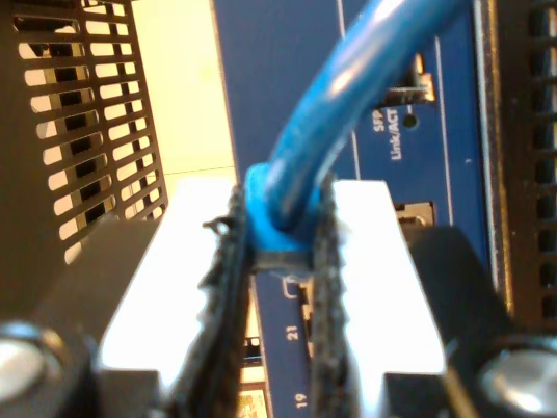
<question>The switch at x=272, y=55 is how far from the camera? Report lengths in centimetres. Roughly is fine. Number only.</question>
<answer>11</answer>
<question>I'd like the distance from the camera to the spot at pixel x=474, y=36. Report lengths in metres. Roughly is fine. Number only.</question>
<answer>0.10</answer>
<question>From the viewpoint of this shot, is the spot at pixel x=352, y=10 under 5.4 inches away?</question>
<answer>Yep</answer>
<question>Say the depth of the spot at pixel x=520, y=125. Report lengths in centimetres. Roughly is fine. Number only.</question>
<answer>10</answer>
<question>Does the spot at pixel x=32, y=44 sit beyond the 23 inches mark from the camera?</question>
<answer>Nope</answer>
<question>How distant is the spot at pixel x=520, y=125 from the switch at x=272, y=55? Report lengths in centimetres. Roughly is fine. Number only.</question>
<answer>4</answer>
